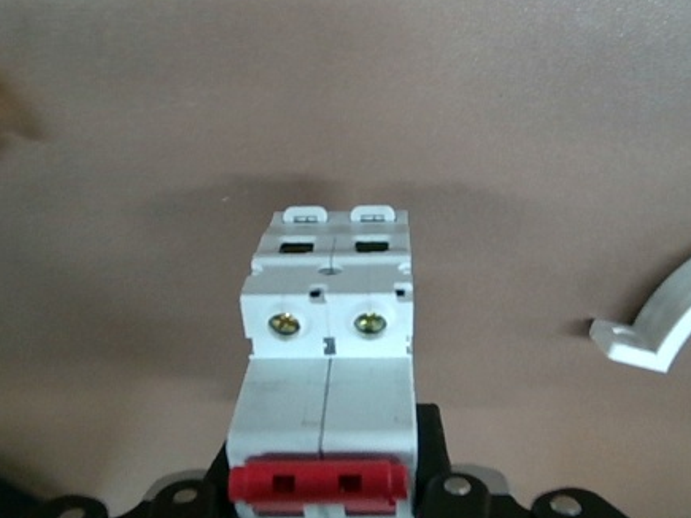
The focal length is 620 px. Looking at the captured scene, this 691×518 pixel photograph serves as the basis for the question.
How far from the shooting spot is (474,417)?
234 mm

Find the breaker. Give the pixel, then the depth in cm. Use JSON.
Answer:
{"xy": [324, 428], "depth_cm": 12.0}

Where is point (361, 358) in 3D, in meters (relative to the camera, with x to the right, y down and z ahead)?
(0.004, 0.021, 0.135)

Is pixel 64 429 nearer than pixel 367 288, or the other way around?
pixel 367 288

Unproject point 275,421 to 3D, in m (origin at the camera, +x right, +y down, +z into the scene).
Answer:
(-0.013, 0.031, 0.122)

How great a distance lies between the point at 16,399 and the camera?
239 mm

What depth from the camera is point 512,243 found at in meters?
0.208

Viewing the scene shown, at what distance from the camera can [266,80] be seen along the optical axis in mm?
190

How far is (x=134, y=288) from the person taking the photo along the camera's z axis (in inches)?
8.63

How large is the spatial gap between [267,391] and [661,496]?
19.7cm

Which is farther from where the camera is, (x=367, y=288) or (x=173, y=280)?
(x=173, y=280)

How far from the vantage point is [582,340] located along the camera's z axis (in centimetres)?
22.0

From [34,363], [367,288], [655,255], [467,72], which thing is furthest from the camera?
[34,363]

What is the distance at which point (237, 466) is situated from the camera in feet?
0.397

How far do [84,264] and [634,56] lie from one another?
0.194 metres

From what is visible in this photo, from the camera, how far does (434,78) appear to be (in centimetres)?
18.8

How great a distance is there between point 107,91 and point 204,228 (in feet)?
0.174

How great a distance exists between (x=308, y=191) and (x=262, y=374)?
8.4 cm
